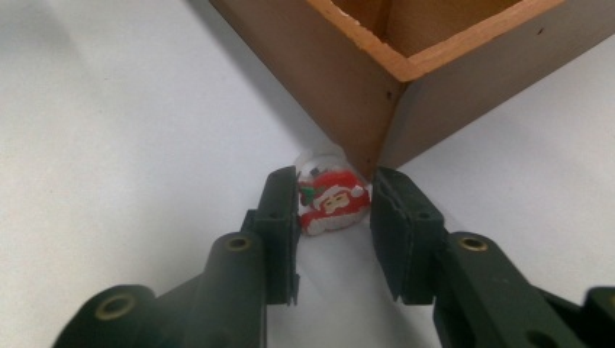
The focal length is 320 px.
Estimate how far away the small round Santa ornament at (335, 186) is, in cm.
8.5
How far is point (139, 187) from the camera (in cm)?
12.0
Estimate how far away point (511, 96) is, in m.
0.138
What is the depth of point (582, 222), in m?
0.109
